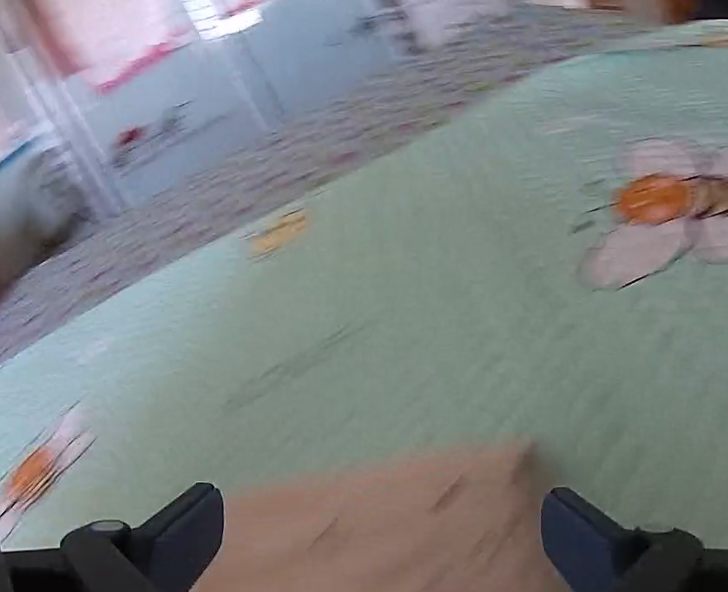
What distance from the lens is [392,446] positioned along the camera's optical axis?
302 mm

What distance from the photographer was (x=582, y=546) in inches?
4.17

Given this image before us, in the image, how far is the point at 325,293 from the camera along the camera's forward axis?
0.49 meters

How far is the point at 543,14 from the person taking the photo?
114.3 centimetres

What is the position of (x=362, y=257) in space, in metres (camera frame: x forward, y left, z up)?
(0.517, 0.001, 0.032)

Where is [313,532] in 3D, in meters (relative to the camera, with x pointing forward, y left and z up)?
(0.226, 0.020, -0.091)

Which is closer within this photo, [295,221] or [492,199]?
[492,199]

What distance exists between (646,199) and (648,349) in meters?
0.15

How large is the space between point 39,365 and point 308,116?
793mm

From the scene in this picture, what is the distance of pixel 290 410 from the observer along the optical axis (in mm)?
374

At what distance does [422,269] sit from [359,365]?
10.0 cm

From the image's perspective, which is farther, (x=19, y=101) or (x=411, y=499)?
(x=19, y=101)

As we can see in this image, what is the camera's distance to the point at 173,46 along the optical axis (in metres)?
2.09

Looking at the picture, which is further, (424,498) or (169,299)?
(169,299)

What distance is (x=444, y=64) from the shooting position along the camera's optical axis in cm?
111.4

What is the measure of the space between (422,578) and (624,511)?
8.3 centimetres

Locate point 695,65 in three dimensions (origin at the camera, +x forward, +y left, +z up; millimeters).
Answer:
(522, -324, 237)

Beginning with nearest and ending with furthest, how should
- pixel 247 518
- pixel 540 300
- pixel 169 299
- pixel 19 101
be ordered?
pixel 247 518 → pixel 540 300 → pixel 169 299 → pixel 19 101

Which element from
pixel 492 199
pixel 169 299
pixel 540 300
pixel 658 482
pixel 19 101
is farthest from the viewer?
pixel 19 101

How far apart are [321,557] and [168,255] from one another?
2.353 ft

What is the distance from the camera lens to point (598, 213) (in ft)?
1.28

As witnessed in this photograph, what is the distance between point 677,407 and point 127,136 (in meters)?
2.34

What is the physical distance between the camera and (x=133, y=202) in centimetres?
233.0
